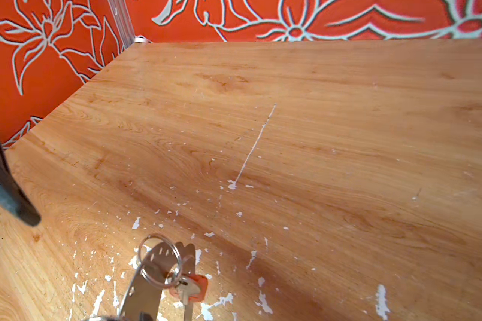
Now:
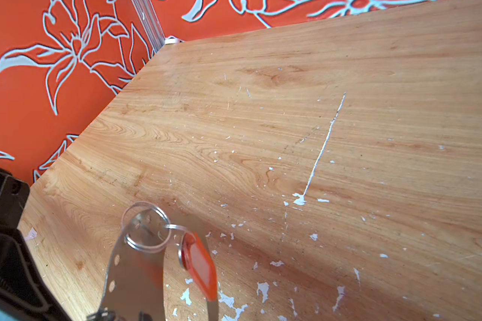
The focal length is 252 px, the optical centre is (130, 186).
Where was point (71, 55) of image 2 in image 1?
[41, 37]
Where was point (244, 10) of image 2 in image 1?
[206, 22]
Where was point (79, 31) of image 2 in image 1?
[52, 14]
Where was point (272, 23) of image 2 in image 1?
[228, 37]
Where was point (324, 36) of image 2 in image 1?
[266, 55]
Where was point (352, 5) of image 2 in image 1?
[290, 33]
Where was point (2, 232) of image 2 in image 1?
moved
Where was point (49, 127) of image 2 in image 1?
[13, 106]
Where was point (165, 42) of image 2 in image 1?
[135, 40]
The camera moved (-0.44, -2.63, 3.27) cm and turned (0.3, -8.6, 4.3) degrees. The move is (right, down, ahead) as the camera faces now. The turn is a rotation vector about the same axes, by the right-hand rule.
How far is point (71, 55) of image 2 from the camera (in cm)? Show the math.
Match in image 1: (41, 37)
Lens distortion: small, but non-square pixels can throw off triangulation
Depth ≈ 70.1 cm
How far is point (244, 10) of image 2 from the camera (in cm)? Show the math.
Match in image 1: (206, 22)
Lens distortion: small, but non-square pixels can throw off triangulation
Depth ≈ 58.2 cm
